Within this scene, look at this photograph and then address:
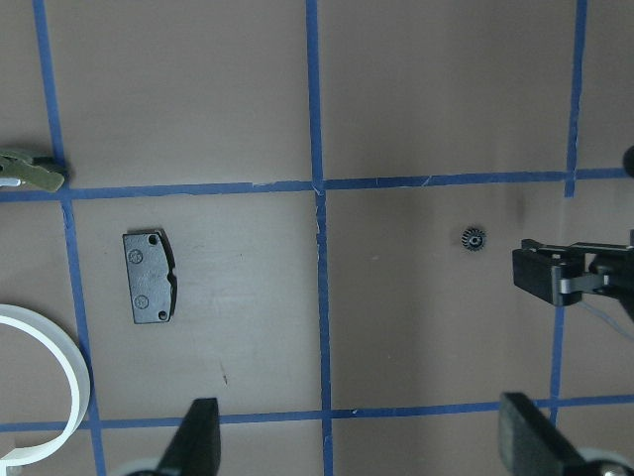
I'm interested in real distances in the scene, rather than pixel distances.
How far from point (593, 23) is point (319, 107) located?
0.26 metres

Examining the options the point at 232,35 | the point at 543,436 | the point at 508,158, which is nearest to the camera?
the point at 543,436

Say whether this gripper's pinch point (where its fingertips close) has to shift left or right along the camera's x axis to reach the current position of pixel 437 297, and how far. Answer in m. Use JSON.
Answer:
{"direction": "right", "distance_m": 0.106}

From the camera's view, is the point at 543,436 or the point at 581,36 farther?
the point at 581,36

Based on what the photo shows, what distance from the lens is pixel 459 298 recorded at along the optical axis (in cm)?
46.4

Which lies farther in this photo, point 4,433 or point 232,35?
point 4,433

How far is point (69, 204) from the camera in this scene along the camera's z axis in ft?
1.43

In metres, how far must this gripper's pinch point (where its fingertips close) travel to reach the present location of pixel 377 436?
0.37

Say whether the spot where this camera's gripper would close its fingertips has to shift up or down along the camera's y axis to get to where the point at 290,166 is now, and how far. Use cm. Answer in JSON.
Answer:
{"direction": "up", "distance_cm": 12.7}

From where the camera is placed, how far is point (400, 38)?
41.5 centimetres

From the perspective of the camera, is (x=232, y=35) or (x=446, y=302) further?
(x=446, y=302)

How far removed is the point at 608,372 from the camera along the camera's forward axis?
48.3 cm

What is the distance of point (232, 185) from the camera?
436mm

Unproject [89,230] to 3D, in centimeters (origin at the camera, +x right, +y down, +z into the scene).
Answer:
(-22.1, -0.9, 44.0)

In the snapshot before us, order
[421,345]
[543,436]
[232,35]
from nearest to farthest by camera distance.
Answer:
1. [543,436]
2. [232,35]
3. [421,345]

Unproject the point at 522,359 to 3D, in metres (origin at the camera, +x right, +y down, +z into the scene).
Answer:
(0.211, 0.124, 0.478)

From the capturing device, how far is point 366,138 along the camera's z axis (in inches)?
16.97

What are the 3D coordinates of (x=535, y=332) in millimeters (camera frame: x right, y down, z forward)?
(222, 96, 473)

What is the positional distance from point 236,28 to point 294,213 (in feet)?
0.57

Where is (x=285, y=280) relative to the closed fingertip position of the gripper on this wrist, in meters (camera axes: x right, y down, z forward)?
(-0.046, -0.017, 0.295)

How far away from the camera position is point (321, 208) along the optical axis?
0.44m

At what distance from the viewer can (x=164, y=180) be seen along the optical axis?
0.43 metres

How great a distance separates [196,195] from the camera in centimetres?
43.7

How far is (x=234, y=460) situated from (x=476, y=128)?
0.42 meters

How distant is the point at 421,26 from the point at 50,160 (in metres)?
0.36

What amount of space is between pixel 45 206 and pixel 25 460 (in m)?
0.26

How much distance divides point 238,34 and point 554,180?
1.072 feet
